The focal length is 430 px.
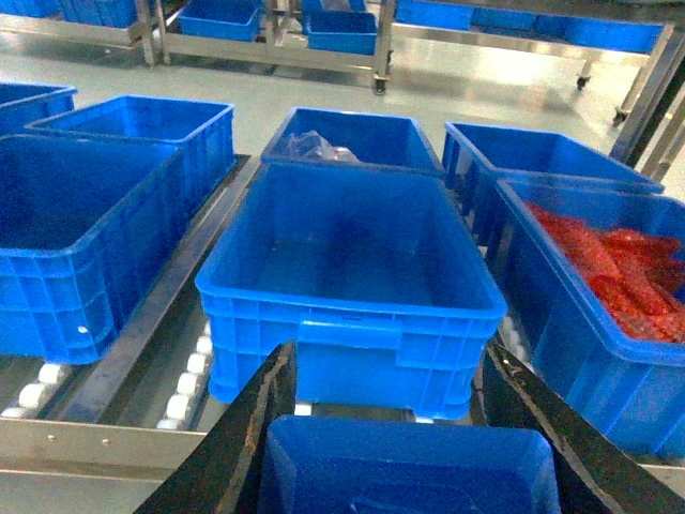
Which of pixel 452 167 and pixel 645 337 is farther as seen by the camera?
pixel 452 167

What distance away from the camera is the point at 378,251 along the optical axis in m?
0.847

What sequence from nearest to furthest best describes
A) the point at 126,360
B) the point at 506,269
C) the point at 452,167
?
the point at 126,360
the point at 506,269
the point at 452,167

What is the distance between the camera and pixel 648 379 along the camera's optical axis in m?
0.429

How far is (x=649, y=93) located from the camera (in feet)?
3.232

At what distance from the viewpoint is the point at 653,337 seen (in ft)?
1.763

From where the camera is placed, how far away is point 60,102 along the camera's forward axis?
1091 mm

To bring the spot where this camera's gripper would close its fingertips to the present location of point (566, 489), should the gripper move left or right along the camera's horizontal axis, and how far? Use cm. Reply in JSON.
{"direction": "right", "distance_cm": 2.1}

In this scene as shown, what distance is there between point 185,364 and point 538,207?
661mm

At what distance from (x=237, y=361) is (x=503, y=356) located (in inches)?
16.29

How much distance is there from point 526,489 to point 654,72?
3.985 ft

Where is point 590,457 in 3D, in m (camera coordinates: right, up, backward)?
(0.035, -0.028, -0.063)

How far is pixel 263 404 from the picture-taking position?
73 millimetres

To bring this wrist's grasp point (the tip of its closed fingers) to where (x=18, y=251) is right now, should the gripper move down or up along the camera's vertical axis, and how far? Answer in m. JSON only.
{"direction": "up", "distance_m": 0.038}

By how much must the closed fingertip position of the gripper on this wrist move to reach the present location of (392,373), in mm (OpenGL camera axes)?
(35, -96, -376)

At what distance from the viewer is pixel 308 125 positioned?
3.927ft

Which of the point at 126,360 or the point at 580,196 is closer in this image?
the point at 126,360

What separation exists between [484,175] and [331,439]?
87.9 centimetres

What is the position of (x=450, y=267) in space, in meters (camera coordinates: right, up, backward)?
(0.140, -0.002, -0.620)

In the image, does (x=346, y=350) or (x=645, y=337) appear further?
(x=645, y=337)

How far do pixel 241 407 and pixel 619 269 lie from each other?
2.609 feet

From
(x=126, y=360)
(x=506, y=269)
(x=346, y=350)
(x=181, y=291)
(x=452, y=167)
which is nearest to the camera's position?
(x=346, y=350)

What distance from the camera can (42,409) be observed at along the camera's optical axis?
0.488 metres

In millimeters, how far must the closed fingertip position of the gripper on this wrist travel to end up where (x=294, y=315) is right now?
338

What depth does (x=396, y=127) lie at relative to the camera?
3.907 ft

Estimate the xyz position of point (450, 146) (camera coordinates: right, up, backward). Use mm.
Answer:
(264, 326, -1169)
